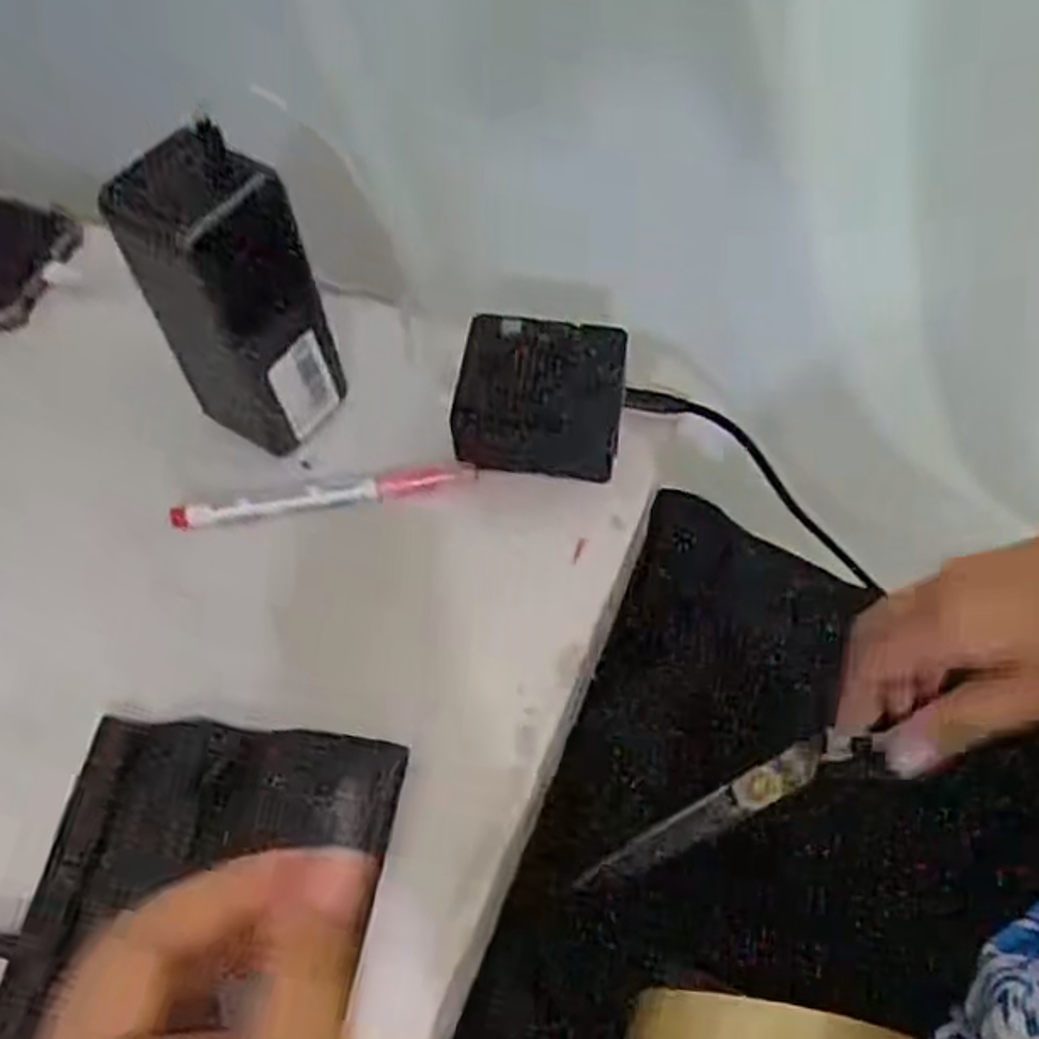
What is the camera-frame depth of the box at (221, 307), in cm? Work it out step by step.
Edges: (159, 141), (312, 438)
Real size across the view ≈ 14.3 cm
Size in pixels = sqrt((312 - 159)^2 + (438 - 141)^2) = 334 px
Focal length ≈ 990 px
Depth = focal length * real size / size in pixels = 990 * 14.3 / 334 = 42.4 cm
